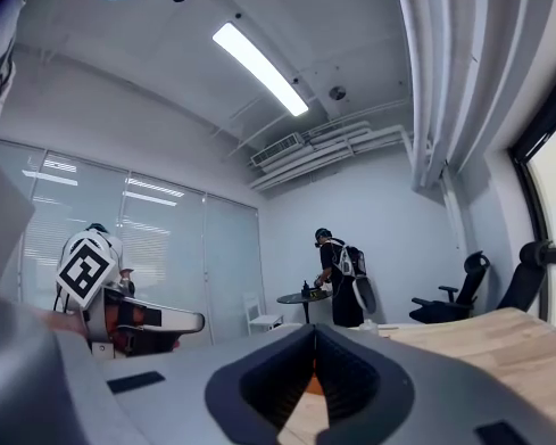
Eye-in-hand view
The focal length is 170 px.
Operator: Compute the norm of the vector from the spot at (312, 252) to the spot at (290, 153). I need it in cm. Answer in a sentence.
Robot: The Euclidean distance from the spot at (312, 252) to the spot at (290, 153) measures 159.5 centimeters.
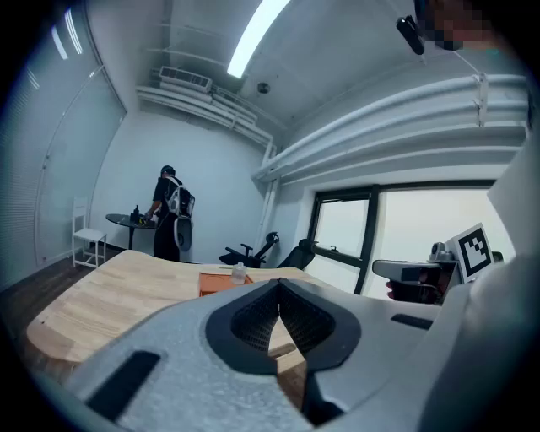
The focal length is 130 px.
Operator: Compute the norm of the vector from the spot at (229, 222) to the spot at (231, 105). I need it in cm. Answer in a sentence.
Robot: The Euclidean distance from the spot at (229, 222) to the spot at (231, 105) measures 212.9 centimeters.
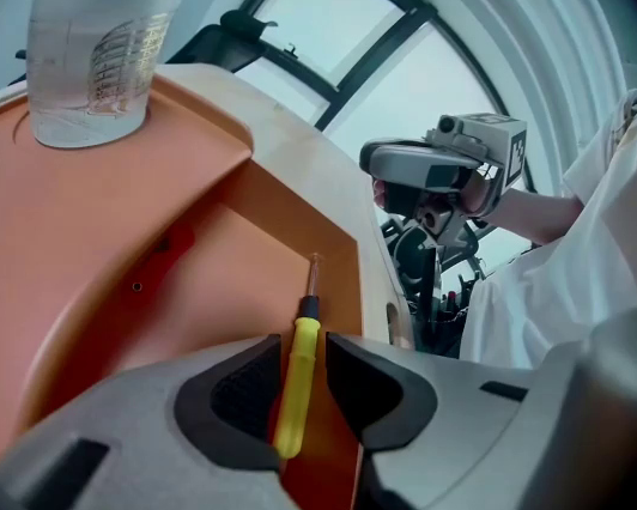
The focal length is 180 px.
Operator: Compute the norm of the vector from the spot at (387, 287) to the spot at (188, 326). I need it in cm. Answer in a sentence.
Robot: The Euclidean distance from the spot at (387, 287) to the spot at (188, 326) measures 28.2 centimeters.
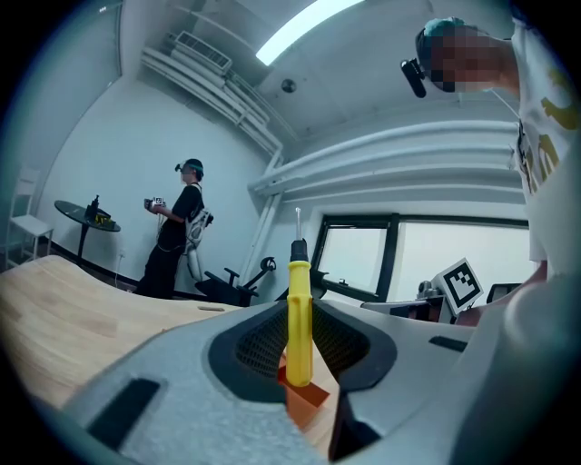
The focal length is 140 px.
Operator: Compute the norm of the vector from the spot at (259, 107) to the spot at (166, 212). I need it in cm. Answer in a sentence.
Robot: The Euclidean distance from the spot at (259, 107) to the spot at (166, 212) measures 194.7 centimeters.
